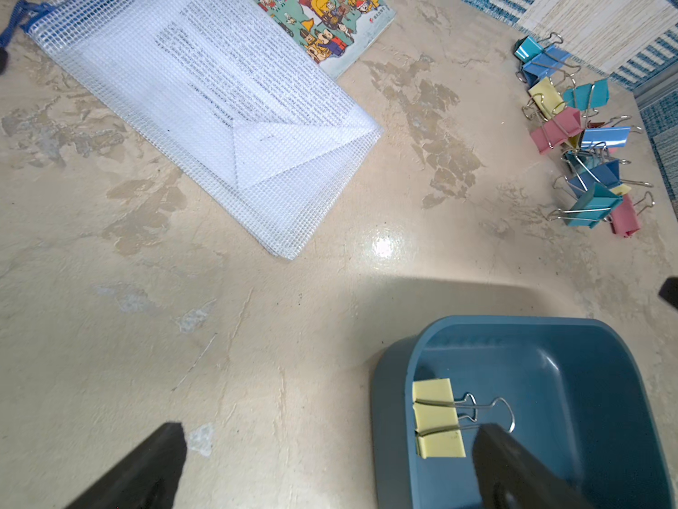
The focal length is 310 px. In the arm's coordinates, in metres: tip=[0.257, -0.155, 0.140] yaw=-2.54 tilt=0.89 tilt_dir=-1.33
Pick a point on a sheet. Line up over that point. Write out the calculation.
Sheet: pixel (238, 89)
Where the gripper would land: (262, 408)
Gap right in the image: about -0.040 m
Gap up in the image: about 0.229 m
Image right, in the arm's axes = (cos(yaw), sin(yaw)) = (cos(-2.54), sin(-2.54)) = (-0.824, -0.566)
Image up, in the arm's axes = (-sin(yaw), cos(yaw)) = (0.566, -0.824)
Move = gap right * image right + gap up * image up = -0.040 * (-0.824, -0.566) + 0.229 * (0.566, -0.824) = (0.163, -0.166) m
New position = tip + move = (0.257, -0.155) + (0.163, -0.166) = (0.420, -0.321) m
Length of the move = sqrt(0.163^2 + (-0.166)^2) = 0.233 m
Lined up to begin with (within 0.02 m)? 0.233 >= 0.02, so no
